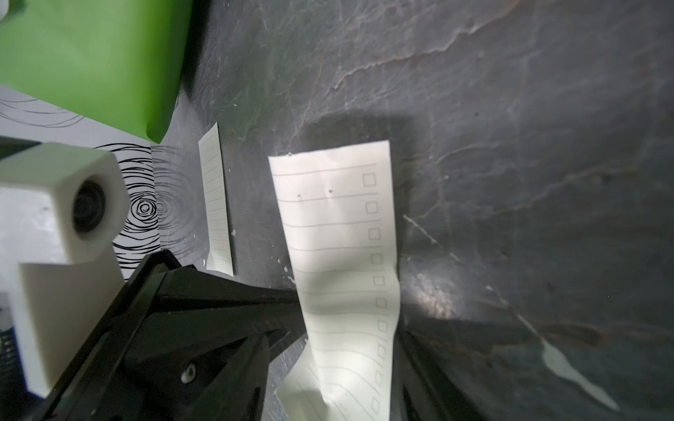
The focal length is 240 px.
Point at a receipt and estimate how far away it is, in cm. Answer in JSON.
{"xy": [333, 186], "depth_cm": 8.9}
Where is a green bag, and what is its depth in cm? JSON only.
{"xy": [92, 56], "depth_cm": 20.1}
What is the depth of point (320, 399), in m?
0.124
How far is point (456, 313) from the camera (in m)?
0.080
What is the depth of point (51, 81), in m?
0.213
